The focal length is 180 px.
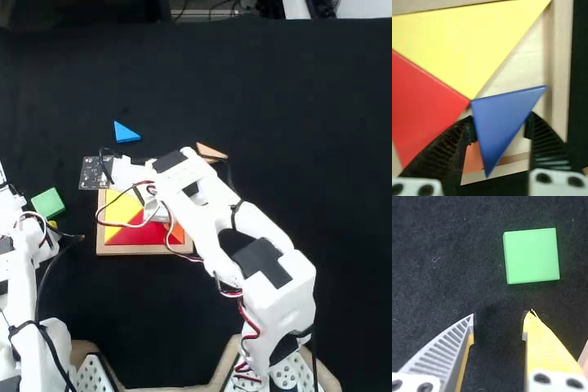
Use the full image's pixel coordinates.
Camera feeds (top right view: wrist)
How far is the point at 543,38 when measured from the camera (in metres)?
0.111

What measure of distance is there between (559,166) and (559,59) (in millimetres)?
65

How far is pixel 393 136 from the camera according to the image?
0.385 ft

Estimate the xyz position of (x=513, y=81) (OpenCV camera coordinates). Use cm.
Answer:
(1.5, -1.1, 12.0)

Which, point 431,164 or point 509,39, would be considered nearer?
point 431,164

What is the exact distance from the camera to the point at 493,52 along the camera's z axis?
110 millimetres

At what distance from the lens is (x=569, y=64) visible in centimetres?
12.1

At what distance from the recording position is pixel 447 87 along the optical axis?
4.36 inches

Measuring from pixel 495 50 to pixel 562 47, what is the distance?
0.137ft

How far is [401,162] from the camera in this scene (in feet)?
0.411

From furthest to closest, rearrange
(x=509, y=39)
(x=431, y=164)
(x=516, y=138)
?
(x=516, y=138), (x=509, y=39), (x=431, y=164)

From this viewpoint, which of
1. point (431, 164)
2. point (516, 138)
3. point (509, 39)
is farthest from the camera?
point (516, 138)

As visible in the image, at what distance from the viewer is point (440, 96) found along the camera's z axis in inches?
4.41

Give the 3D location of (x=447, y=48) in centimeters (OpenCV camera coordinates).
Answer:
(-2.4, -2.8, 10.4)

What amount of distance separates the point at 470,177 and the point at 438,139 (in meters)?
0.055

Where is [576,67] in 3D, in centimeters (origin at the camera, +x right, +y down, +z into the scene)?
(5.7, -2.0, 12.3)

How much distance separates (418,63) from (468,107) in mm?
42

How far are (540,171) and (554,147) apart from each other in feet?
0.067

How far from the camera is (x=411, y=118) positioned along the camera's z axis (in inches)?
4.51

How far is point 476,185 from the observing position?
14.8cm

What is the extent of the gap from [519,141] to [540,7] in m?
0.091

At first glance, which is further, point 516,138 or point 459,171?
point 516,138

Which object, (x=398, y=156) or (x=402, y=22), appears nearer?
(x=402, y=22)
